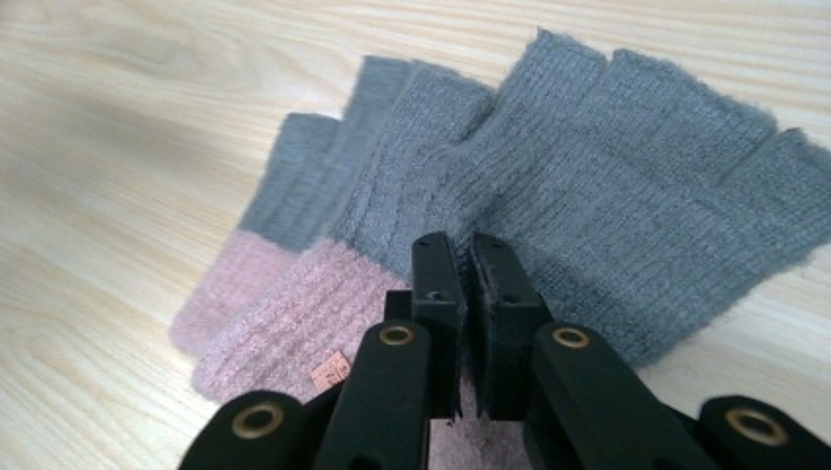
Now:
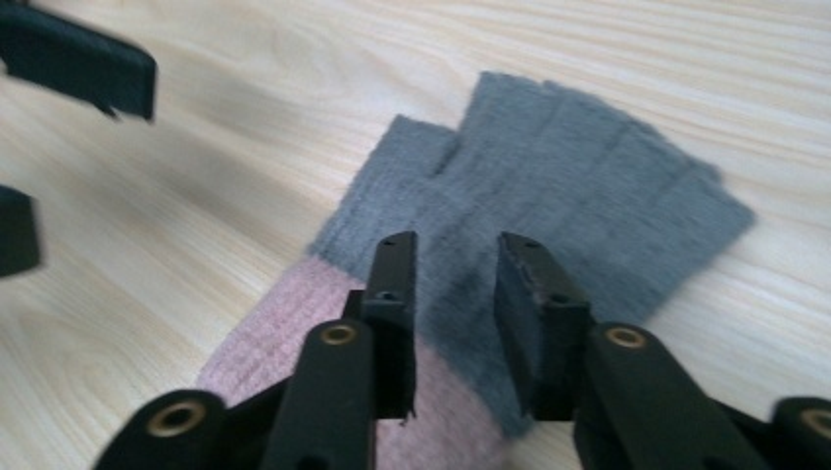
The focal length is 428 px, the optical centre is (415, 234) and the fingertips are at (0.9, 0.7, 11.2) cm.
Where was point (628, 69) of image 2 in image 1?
[481, 49]
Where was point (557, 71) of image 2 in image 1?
[427, 54]
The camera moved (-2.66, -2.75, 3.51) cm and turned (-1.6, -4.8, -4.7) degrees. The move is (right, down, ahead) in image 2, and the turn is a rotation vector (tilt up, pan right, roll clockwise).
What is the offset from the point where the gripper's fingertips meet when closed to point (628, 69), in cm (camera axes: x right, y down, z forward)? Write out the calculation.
In image 1: (481, 49)
Lens distortion: small
Corrected for the turn = (481, 49) rotated by (1.6, 4.8, 4.7) degrees = (535, 39)
Shift in x = 535 - 628 = -93 px
Pixels from centre = 535 - 415 = 120 px
Depth = (focal length * move right - pixels from centre * move ahead) / shift = (428 * (-2.66) - 120 * 3.51) / (-93) = (-1138.48 - 421.2) / (-93) = -1559.68 / (-93) = 16.8 cm
Right of the camera ~ 8.5 cm
Down from the camera ~ -6.6 cm
Offset = (right, down, depth) - fingertips = (8.5, -6.6, 16.8) - (0.9, 0.7, 11.2) = (7.6, -7.3, 5.6) cm
If I closed now, would that point be between the fingertips? no
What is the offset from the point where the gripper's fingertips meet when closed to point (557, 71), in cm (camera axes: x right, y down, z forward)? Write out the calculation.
In image 1: (427, 54)
Lens distortion: small
Corrected for the turn = (427, 54) rotated by (1.6, 4.8, 4.7) degrees = (479, 41)
Shift in x = 479 - 557 = -78 px
Pixels from centre = 479 - 415 = 64 px
Depth = (focal length * move right - pixels from centre * move ahead) / shift = (428 * (-2.66) - 64 * 3.51) / (-78) = (-1138.48 - 224.64) / (-78) = -1363.12 / (-78) = 17.5 cm
Right of the camera = (x - centre x) * depth / focal length = (557 - 415) * 17.5 / 428 = 5.8 cm
Down from the camera = (y - centre y) * depth / focal length = (71 - 234) * 17.5 / 428 = -6.7 cm
Offset = (right, down, depth) - fingertips = (5.8, -6.7, 17.5) - (0.9, 0.7, 11.2) = (4.9, -7.4, 6.3) cm
If I closed now, would that point be between the fingertips? no
